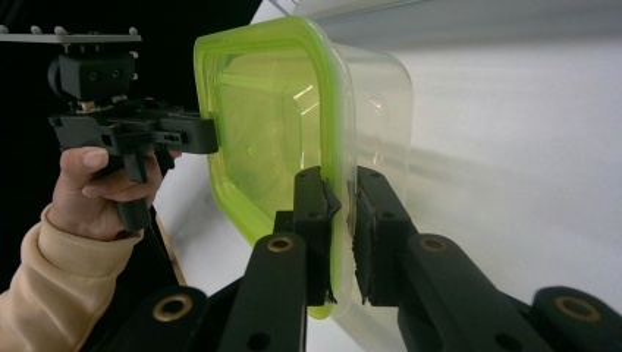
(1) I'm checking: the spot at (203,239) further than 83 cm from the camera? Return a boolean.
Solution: false
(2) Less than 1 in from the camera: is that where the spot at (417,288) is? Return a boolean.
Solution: false
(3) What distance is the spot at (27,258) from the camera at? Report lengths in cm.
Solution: 29.9 cm
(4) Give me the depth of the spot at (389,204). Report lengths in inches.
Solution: 3.2 in
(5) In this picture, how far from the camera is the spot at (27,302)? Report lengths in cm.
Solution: 30.7 cm
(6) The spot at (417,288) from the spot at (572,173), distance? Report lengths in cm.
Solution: 10.6 cm
